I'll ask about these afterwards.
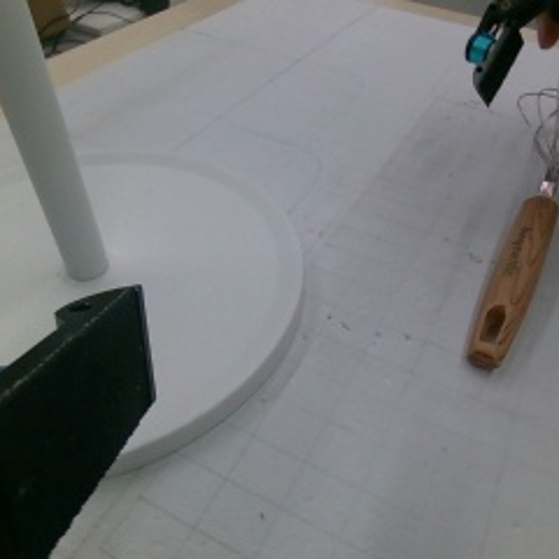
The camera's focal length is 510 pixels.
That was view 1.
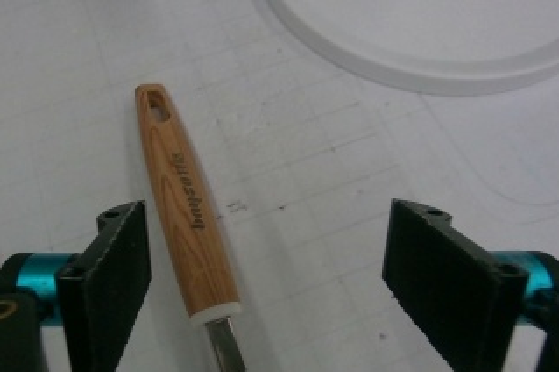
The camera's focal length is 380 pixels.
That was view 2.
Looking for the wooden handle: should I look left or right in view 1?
right
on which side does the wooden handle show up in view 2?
left
